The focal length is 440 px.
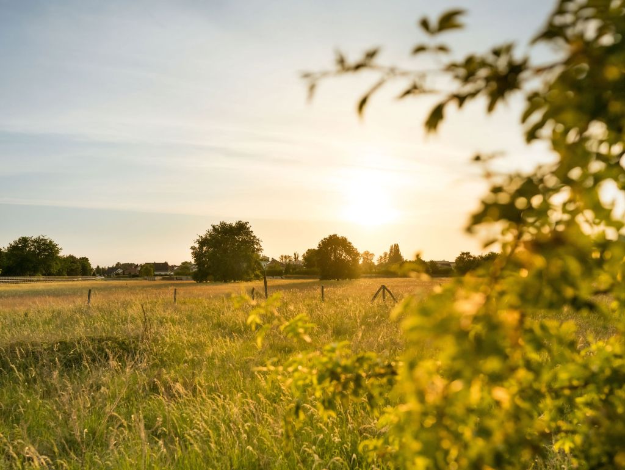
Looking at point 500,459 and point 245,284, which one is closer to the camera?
point 500,459

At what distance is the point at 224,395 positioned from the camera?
21.9ft

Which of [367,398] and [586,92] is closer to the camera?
[586,92]

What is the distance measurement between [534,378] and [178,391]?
20.0 ft

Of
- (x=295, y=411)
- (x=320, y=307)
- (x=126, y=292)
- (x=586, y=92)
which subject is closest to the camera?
(x=586, y=92)

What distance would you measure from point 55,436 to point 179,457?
1.88 metres

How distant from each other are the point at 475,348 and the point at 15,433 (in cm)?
645

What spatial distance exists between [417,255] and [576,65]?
32.1 inches

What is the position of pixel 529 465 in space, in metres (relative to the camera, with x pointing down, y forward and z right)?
(2.24, 4.30, 2.11)

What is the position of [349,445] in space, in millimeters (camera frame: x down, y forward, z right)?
(2273, 4777, 398)

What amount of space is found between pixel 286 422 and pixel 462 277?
1579 millimetres

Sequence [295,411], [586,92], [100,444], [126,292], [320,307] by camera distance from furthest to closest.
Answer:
1. [126,292]
2. [320,307]
3. [100,444]
4. [295,411]
5. [586,92]

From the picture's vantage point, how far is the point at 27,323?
13.6m

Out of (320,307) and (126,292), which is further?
(126,292)

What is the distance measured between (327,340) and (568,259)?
9056 millimetres

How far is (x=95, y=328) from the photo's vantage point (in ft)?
41.3

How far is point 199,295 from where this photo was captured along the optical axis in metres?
28.0

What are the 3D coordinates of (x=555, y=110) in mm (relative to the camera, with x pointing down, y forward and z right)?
(-377, 1339, 735)

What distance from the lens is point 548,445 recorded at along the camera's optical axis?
4.94m

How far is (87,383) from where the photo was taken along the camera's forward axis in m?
6.71

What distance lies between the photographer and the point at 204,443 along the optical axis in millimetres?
5062

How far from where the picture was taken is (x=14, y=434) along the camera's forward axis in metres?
5.68

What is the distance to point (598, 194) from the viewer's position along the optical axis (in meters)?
1.41
